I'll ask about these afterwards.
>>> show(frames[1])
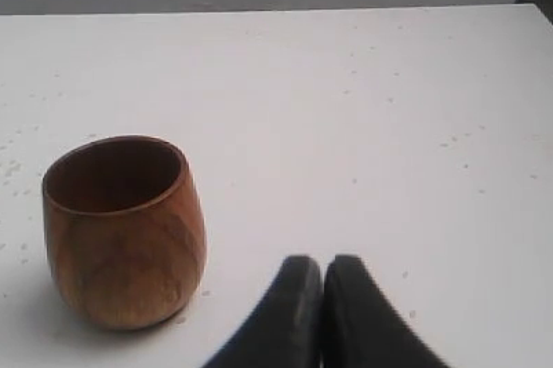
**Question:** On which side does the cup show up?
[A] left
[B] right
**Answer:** A

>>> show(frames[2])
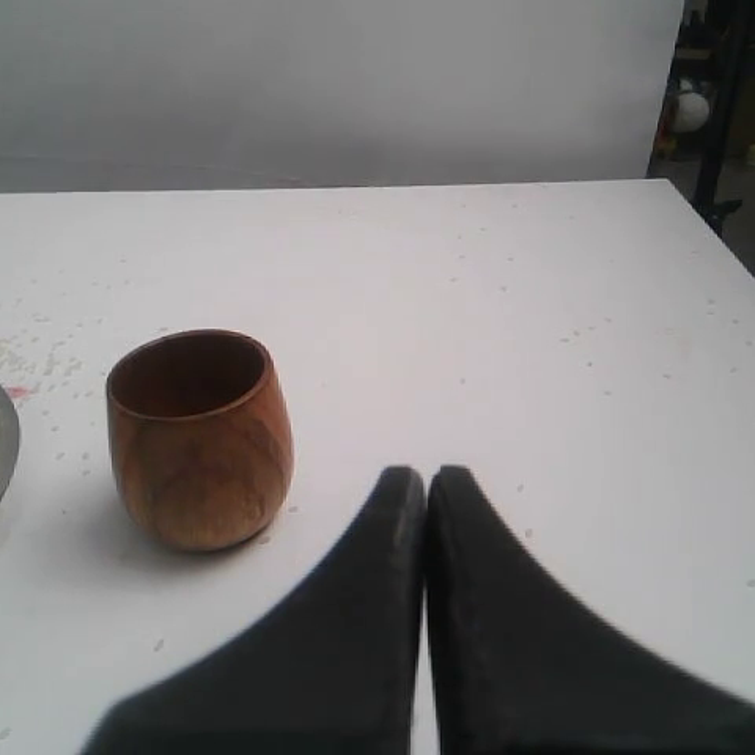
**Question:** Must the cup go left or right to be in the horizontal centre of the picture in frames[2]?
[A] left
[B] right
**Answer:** B

